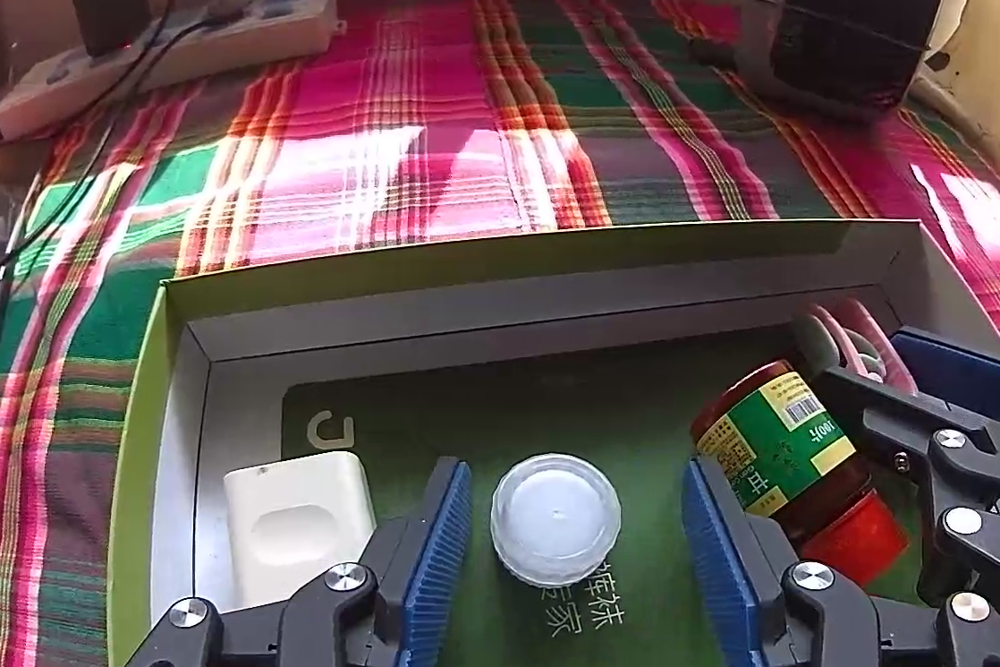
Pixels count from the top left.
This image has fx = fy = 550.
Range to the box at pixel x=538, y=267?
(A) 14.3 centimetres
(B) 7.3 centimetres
(A) 14.3 centimetres
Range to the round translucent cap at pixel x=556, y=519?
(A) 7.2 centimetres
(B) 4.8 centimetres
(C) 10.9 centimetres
(C) 10.9 centimetres
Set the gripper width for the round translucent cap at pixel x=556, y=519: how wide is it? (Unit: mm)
28 millimetres
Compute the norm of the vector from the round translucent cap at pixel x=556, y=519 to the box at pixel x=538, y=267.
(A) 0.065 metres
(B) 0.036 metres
(A) 0.065 metres
